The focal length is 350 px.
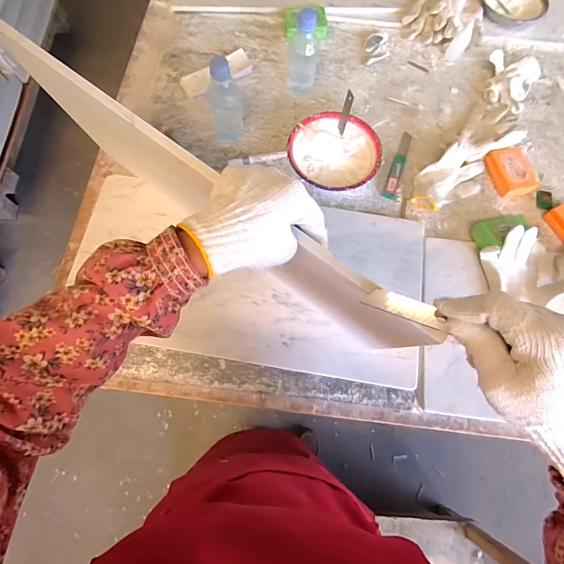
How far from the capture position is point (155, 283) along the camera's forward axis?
242 mm

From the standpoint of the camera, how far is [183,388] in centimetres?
57.1

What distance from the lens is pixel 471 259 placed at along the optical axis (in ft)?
2.070

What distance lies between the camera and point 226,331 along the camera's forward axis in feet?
1.958

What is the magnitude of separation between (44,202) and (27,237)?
0.566 ft

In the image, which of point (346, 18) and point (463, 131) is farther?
point (346, 18)

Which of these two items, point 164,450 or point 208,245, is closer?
point 208,245

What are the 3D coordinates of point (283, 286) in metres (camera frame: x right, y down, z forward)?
(0.003, 0.007, 0.603)

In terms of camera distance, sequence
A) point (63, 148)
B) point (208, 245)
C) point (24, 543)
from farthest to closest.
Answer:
point (63, 148), point (24, 543), point (208, 245)

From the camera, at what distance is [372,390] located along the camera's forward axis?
574 millimetres

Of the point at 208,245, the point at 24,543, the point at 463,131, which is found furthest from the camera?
the point at 24,543

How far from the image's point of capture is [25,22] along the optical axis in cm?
146.8

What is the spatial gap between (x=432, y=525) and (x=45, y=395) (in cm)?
122.1

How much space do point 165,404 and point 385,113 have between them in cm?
120.2

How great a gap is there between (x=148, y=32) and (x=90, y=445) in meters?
1.347

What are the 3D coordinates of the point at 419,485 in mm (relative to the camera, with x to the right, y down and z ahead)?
(501, 740, 1271)

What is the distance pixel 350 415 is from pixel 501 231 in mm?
420

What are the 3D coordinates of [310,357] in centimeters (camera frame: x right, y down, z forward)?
(4.7, 12.7, 58.6)

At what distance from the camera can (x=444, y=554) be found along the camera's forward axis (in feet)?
3.394

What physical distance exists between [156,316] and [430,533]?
1214 mm

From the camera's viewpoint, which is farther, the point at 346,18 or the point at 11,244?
the point at 11,244

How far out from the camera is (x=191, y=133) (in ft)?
2.374

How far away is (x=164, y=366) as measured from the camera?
57.7 centimetres
